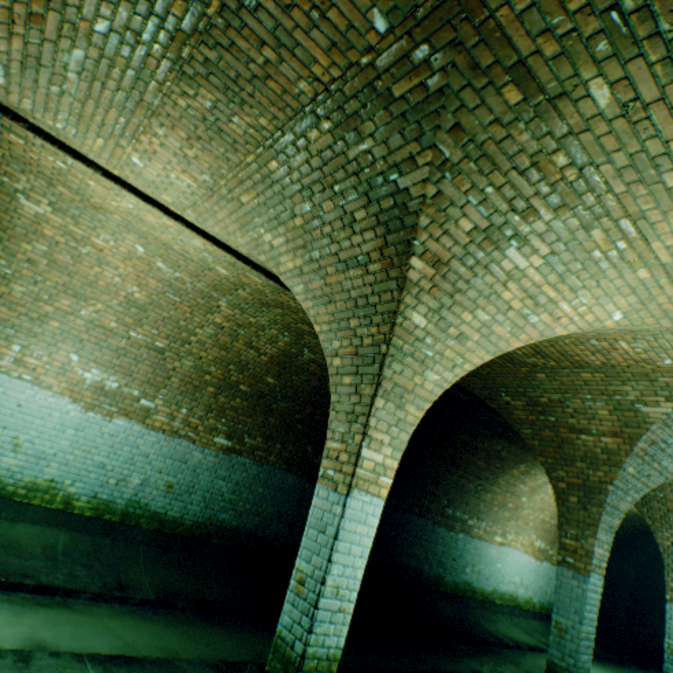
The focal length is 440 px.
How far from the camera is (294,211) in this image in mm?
4287

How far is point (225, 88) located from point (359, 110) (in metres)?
1.09

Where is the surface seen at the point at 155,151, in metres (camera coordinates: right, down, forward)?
(-1.84, -1.87, 4.38)

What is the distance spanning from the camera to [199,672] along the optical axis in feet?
14.5

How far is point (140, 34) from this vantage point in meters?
3.05

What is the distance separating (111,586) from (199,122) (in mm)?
6061

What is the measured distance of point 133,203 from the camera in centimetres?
528

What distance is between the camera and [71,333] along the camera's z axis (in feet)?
22.2

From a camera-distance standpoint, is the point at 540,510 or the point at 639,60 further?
the point at 540,510

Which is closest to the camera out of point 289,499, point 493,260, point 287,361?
point 493,260

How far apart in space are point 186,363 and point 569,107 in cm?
682

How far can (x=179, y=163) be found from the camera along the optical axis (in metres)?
4.45

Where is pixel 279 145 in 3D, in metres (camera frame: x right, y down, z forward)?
(-0.50, -1.63, 3.77)

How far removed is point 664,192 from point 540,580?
16115 mm

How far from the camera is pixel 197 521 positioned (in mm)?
7951

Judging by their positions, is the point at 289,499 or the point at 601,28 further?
the point at 289,499

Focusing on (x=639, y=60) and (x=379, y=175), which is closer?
(x=639, y=60)

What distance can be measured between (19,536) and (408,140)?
7.10 m

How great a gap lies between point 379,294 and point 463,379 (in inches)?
175

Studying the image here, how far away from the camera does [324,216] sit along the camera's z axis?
4.08m

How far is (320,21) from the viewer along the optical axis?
2.71 meters

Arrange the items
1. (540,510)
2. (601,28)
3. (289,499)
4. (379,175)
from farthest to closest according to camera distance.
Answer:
1. (540,510)
2. (289,499)
3. (379,175)
4. (601,28)

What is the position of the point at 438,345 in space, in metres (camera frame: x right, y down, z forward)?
(0.95, 0.09, 4.20)
